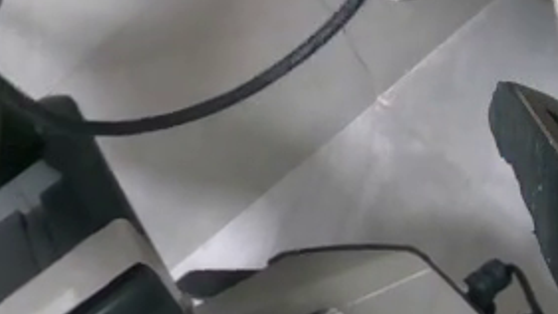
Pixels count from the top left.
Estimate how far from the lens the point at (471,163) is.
Approximately 35.0 inches.

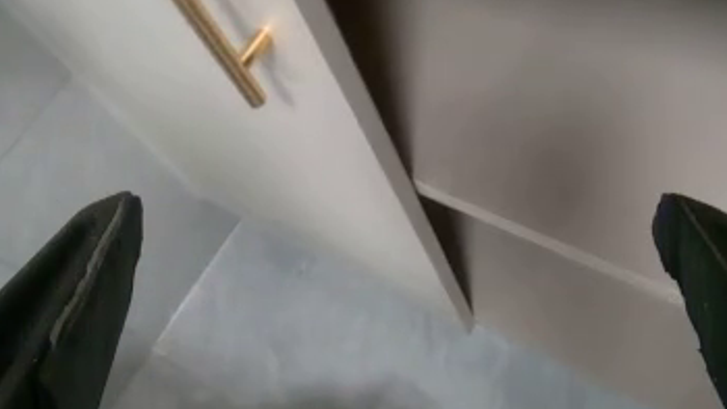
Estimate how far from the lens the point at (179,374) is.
Approximately 37.8 inches.

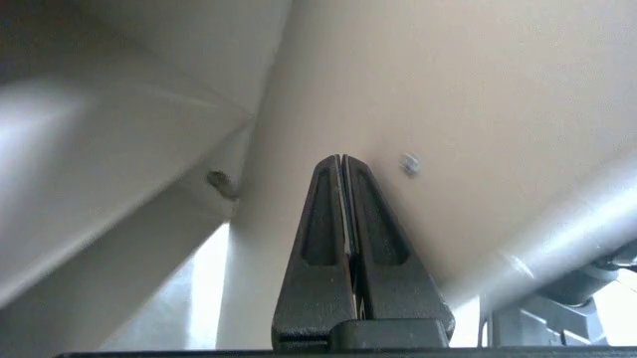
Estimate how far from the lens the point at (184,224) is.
Approximately 25.4 inches.

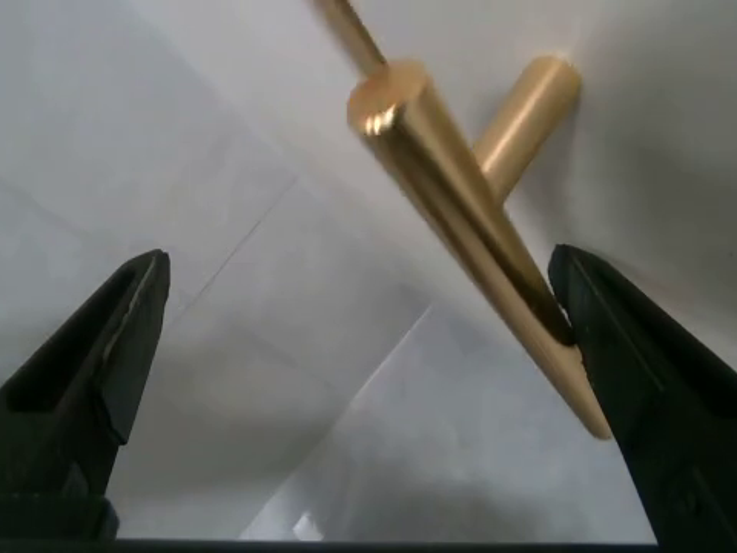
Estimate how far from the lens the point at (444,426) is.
Approximately 30.7 inches.

